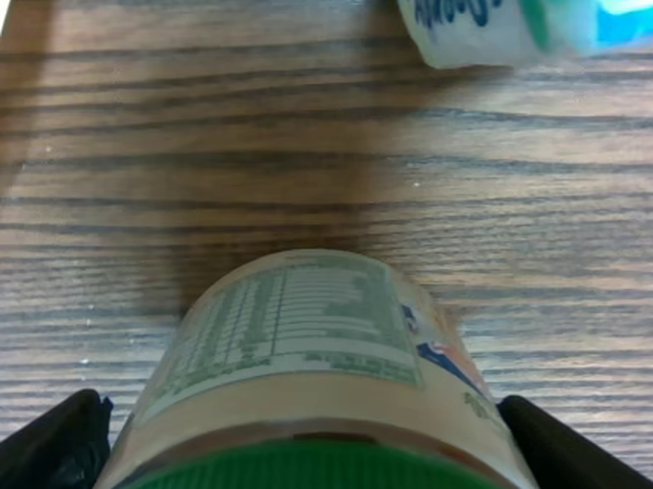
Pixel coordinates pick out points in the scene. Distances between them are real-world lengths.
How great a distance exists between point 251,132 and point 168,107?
17 millimetres

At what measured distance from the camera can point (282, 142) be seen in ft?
0.34

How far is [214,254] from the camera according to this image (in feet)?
0.36

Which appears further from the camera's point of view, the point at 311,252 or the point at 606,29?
the point at 311,252

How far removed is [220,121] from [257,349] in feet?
0.16

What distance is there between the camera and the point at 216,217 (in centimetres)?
10.7

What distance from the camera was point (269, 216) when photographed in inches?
4.23

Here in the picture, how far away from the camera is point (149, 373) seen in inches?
4.71

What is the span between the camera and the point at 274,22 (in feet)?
0.31

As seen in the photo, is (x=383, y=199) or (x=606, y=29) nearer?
(x=606, y=29)

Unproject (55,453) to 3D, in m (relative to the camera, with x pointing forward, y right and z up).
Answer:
(0.075, -0.042, -0.032)

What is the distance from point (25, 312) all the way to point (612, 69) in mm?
138

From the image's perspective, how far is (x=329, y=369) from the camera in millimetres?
71

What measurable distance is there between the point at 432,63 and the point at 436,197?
29 mm

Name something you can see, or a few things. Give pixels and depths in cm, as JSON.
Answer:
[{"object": "jar", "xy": [294, 340], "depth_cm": 7.7}]

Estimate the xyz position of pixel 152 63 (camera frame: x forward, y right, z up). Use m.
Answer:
(0.096, -0.035, 0.036)

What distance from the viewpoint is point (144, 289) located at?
0.11 meters

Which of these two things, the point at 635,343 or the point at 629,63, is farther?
the point at 635,343
